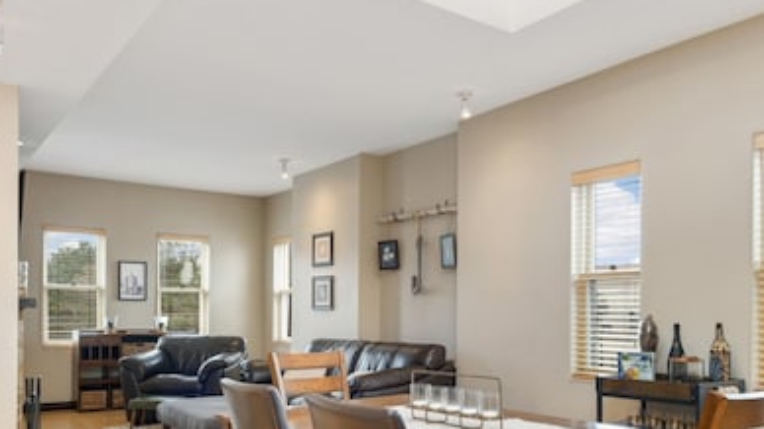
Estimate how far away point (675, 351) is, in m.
3.998
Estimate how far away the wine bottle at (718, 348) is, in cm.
381.3
